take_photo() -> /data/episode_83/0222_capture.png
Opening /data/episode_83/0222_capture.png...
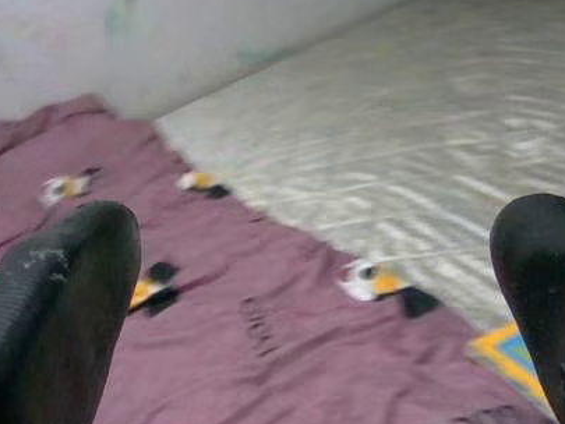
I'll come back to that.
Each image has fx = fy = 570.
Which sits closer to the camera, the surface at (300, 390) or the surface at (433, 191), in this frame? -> surface at (300, 390)
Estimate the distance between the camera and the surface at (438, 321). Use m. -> 0.59
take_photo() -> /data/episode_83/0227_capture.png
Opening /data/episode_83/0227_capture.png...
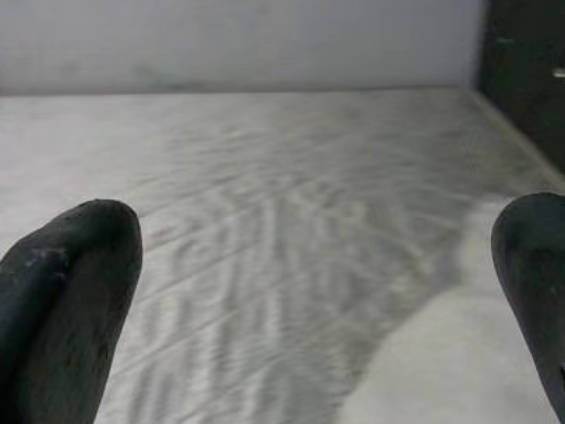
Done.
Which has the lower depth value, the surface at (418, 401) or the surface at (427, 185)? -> surface at (418, 401)
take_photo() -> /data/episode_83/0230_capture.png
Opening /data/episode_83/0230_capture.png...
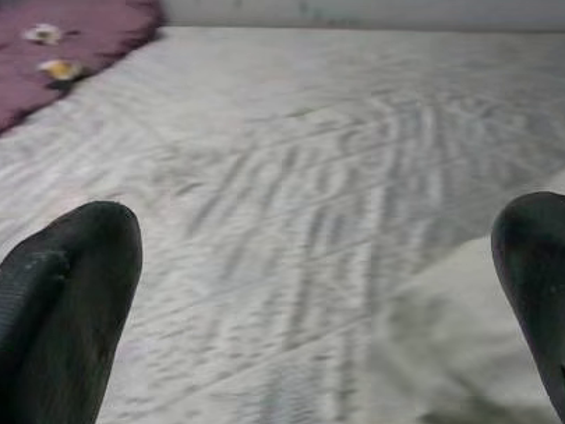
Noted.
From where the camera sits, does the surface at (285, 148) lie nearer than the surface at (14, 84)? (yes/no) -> Yes
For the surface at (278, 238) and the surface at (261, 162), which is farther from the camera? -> surface at (261, 162)
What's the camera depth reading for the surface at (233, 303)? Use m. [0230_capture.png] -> 0.55
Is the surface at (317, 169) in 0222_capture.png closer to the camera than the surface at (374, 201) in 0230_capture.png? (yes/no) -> No
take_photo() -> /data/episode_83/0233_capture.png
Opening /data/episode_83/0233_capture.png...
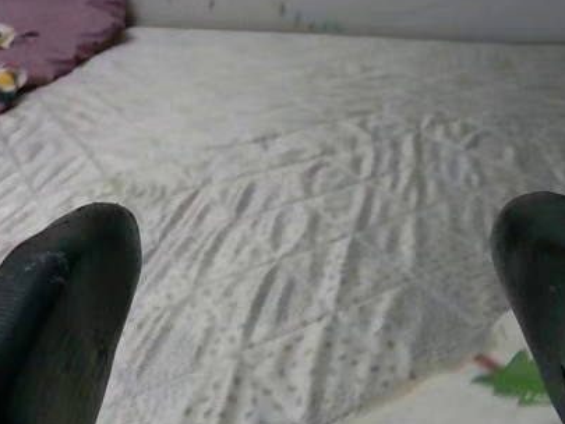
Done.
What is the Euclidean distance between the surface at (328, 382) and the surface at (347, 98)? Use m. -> 0.64
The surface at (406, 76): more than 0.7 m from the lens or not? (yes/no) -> Yes
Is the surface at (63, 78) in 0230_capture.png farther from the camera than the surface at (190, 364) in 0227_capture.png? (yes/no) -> Yes
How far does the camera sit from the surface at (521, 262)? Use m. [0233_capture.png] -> 0.09
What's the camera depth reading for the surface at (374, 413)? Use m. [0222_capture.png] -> 0.47
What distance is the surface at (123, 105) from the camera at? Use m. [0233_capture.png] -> 1.00
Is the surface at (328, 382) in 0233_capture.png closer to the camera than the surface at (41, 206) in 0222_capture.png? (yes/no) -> Yes
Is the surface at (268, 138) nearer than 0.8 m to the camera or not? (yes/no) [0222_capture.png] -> No
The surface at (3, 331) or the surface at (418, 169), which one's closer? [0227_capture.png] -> surface at (3, 331)
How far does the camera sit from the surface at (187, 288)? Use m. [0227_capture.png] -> 0.74
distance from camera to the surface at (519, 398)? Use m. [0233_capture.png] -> 0.30
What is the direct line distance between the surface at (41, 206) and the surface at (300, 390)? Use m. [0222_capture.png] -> 0.72
